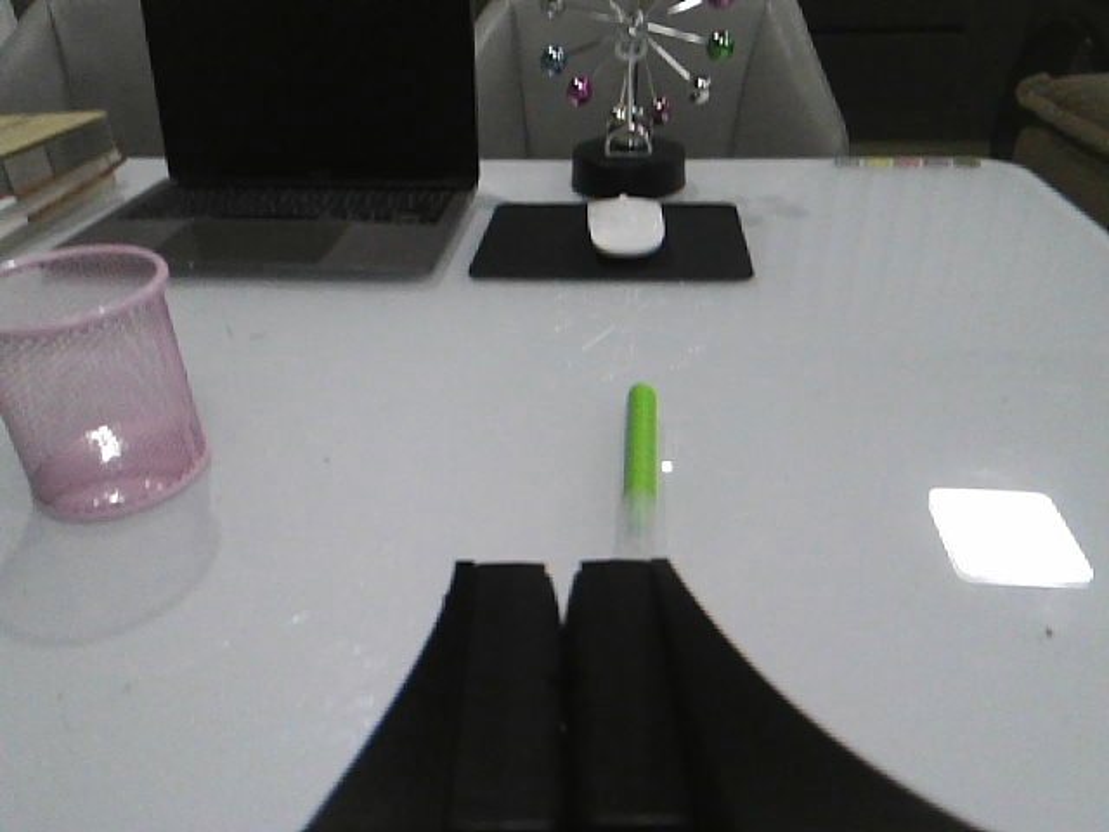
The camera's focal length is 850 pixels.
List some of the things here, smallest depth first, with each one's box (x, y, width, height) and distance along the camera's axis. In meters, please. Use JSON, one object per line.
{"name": "pink mesh cup", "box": [0, 244, 208, 276], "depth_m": 0.376}
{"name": "green marker", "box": [617, 383, 41, 175], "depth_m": 0.413}
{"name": "white computer mouse", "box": [587, 194, 78, 64], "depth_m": 0.642}
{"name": "black mouse pad", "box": [470, 203, 284, 78], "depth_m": 0.670}
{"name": "book", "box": [0, 111, 116, 87], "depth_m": 0.716}
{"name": "colorful ball desk ornament", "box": [537, 0, 198, 198], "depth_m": 0.758}
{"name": "book", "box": [0, 147, 123, 104], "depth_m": 0.790}
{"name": "black laptop", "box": [76, 0, 402, 276], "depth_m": 0.792}
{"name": "gray chair", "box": [475, 0, 372, 158], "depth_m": 0.929}
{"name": "gray chair", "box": [0, 0, 163, 156], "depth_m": 1.117}

